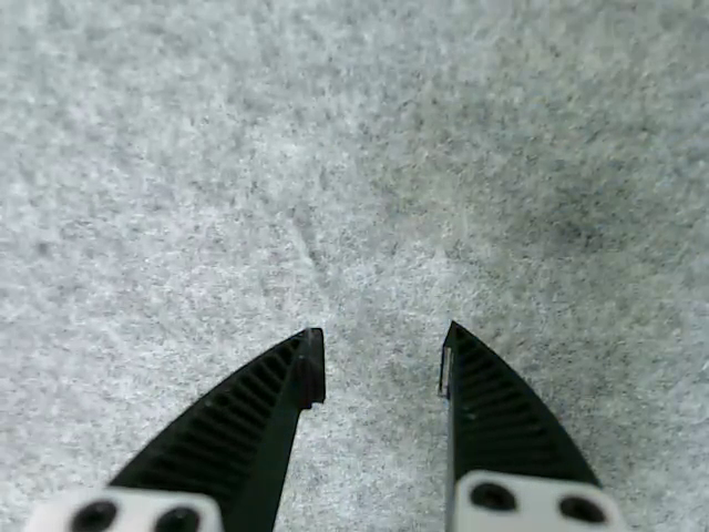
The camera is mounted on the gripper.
What depth would a depth sensor at the camera report for pixel <117, 204>?
Roughly 140 mm
What depth would a depth sensor at the camera report for pixel <482, 319>?
Roughly 157 mm
What depth would a depth sensor at the camera report for pixel <690, 106>?
Roughly 126 mm
What depth would a depth sensor at the camera report for pixel <478, 317>?
Roughly 157 mm
What depth would a depth sensor at the camera report for pixel <700, 64>?
Roughly 122 mm
What depth would a depth sensor at the camera report for pixel <49, 462>?
Roughly 189 mm
How far away from the viewer does pixel <330, 125> sit?
Roughly 130 mm
